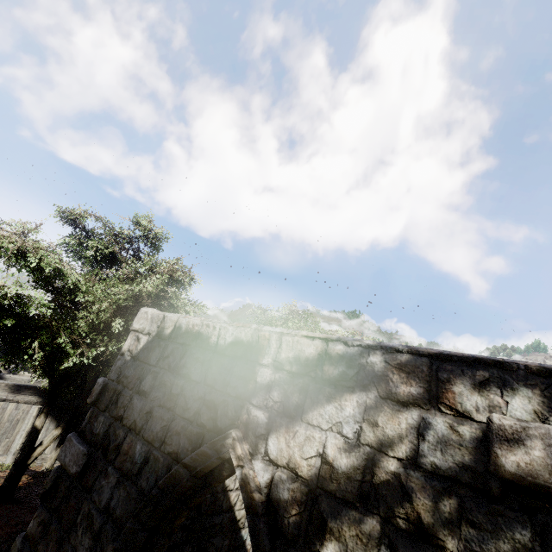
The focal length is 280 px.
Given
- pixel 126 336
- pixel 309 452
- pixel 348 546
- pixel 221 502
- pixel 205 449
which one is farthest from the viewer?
pixel 126 336

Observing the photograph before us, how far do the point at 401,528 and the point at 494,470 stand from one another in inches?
29.6

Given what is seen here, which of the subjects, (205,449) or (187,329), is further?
(187,329)

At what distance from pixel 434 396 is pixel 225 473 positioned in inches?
87.6

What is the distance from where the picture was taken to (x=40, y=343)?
274 inches

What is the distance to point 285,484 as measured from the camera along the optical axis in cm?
244

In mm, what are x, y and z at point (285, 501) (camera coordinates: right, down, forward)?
(85, 1934, 2367)

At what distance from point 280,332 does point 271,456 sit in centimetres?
124

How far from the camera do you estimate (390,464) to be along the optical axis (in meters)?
2.13

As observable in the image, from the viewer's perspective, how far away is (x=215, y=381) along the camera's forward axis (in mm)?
3398

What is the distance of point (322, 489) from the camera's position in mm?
2279

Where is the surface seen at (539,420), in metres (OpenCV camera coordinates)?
(1.77, 0.97, 1.85)

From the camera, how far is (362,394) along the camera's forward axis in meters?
2.48

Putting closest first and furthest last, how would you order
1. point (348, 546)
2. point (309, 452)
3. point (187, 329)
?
point (348, 546) → point (309, 452) → point (187, 329)

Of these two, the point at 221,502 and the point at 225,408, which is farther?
the point at 221,502

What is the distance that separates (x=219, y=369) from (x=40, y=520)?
10.7 ft

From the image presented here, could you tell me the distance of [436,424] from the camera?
2.11m

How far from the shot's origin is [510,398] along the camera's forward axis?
198cm

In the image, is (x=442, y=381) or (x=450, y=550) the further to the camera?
(x=442, y=381)

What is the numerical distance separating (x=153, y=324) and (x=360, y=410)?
3624 millimetres

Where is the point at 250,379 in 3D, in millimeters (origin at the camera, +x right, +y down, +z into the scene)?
(-291, 1180, 3160)

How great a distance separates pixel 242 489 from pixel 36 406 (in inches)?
673

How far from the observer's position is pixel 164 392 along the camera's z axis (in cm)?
375
